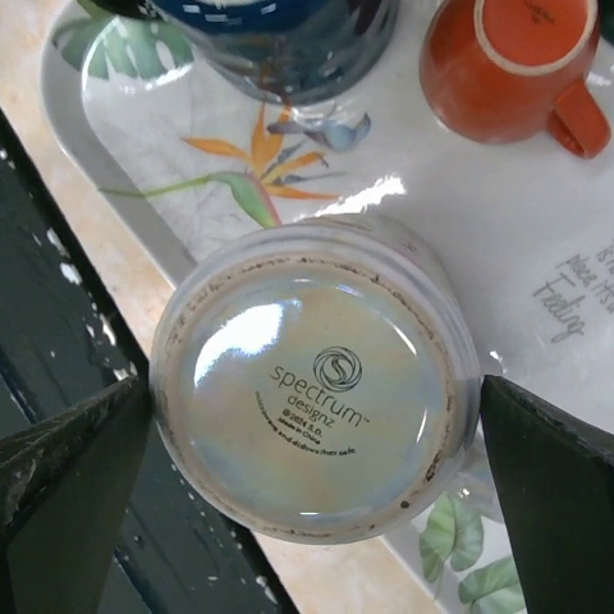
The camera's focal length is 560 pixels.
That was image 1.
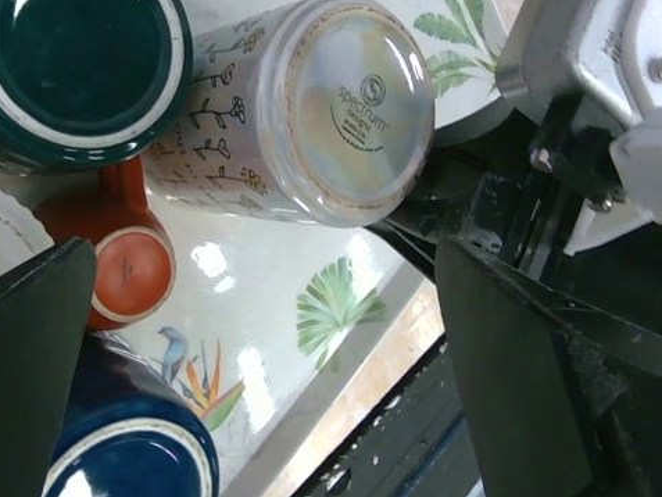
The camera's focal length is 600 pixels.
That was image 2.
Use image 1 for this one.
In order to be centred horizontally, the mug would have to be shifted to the left.
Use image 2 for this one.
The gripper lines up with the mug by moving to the left.
